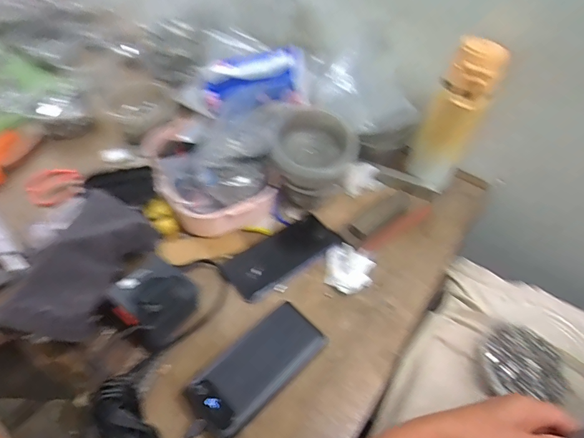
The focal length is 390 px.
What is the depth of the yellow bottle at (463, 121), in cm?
57.4
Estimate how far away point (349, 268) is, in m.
0.518
